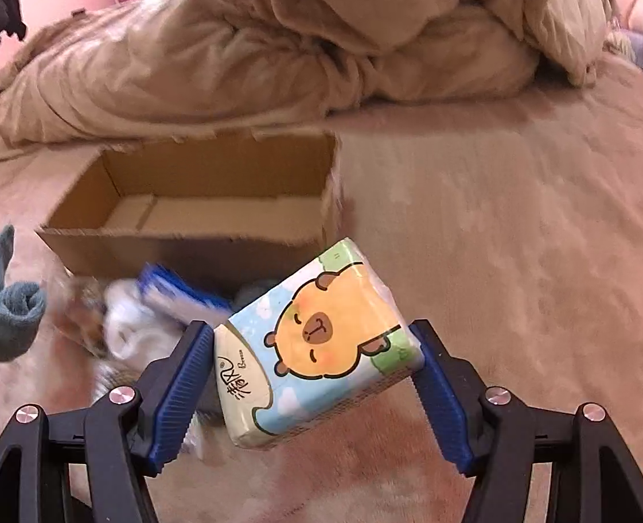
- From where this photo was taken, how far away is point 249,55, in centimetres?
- Somewhere near 39.3 centimetres.
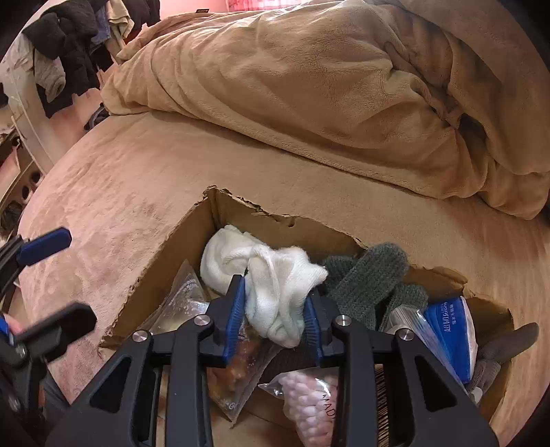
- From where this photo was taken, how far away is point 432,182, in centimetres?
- Somewhere near 20.0 centimetres.
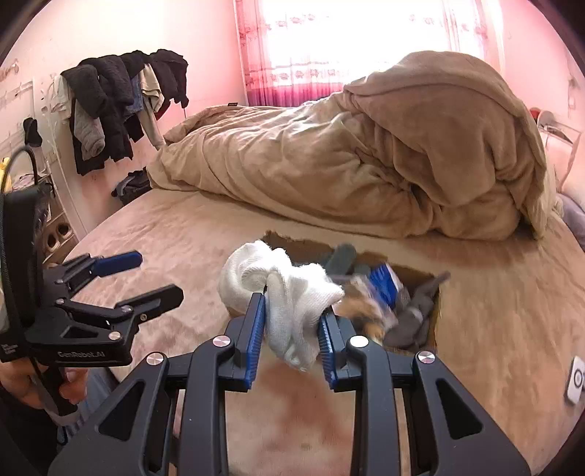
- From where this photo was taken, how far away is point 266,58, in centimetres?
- Somewhere near 218.1 centimetres.
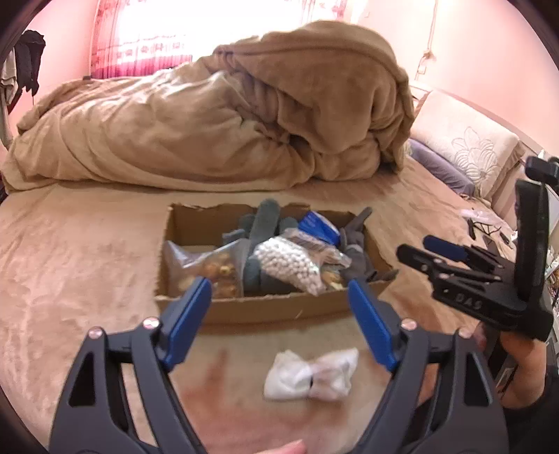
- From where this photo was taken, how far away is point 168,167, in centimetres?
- Somewhere near 34.0 centimetres.
